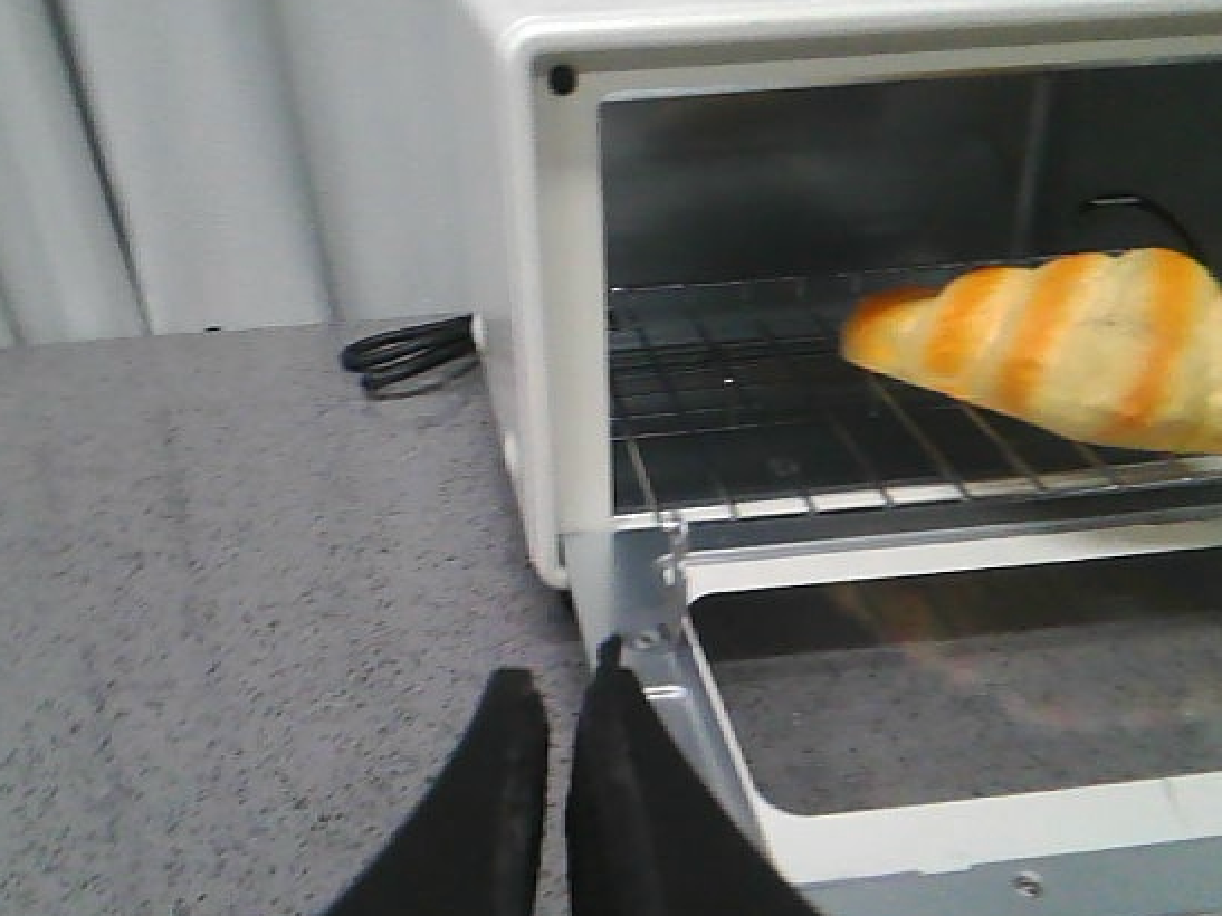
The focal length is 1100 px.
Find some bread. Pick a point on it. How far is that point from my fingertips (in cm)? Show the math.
Where the fingertips would meet: pixel (558, 748), depth ≈ 11.6 cm
Bread: pixel (1075, 347), depth ≈ 32.6 cm
Ahead = object depth - fingertip depth = 32.6 - 11.6 = 21.0 cm
Right of the fingertips ≈ 15.1 cm
Down from the fingertips ≈ -5.9 cm
Distance = √(ahead² + right² + down²) = √(21.0² + 15.1² + (-5.9)²) = 26.5 cm
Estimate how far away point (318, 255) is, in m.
0.643
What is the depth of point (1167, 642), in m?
0.372
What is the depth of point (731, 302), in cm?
52.8
